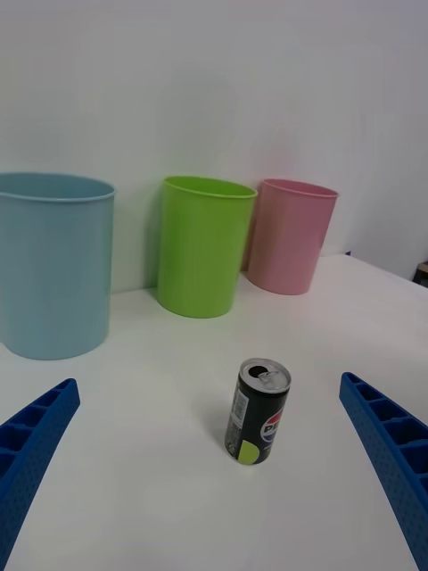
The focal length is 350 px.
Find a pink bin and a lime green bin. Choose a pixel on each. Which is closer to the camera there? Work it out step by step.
Pink bin: at (290, 228), depth ~ 71.2 cm
Lime green bin: at (204, 235), depth ~ 56.2 cm
Compare the depths: 56.2 < 71.2
Answer: lime green bin
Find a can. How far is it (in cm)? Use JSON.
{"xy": [260, 393], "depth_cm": 33.0}
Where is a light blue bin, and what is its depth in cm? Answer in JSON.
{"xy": [55, 248], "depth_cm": 40.6}
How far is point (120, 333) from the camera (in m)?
0.558
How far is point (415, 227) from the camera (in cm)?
128.0
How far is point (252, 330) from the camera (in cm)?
62.1
